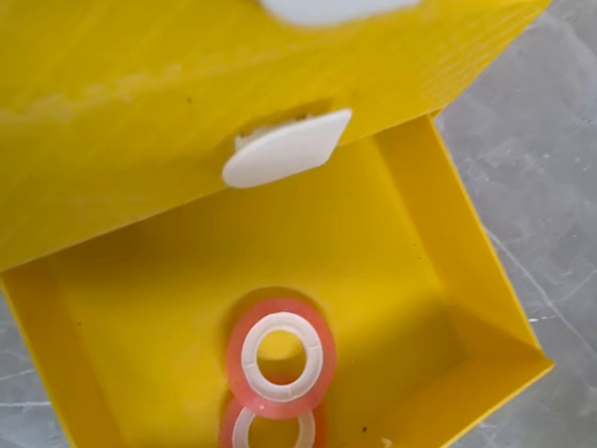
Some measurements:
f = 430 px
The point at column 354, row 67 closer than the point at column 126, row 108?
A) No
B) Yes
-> A
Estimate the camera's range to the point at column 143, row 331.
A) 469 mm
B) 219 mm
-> B
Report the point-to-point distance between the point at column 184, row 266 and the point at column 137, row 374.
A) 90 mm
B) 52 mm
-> B
